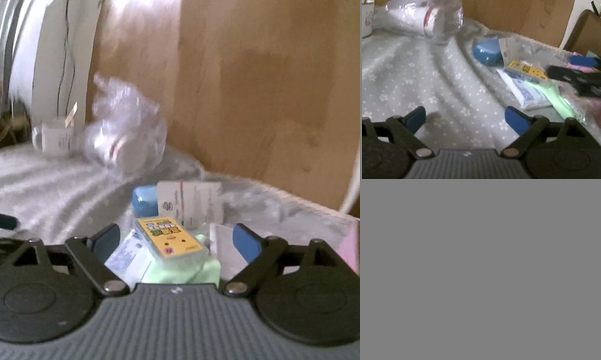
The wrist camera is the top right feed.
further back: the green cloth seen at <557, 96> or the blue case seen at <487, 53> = blue case
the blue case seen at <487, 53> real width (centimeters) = 5.5
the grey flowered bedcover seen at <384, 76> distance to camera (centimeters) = 18.6
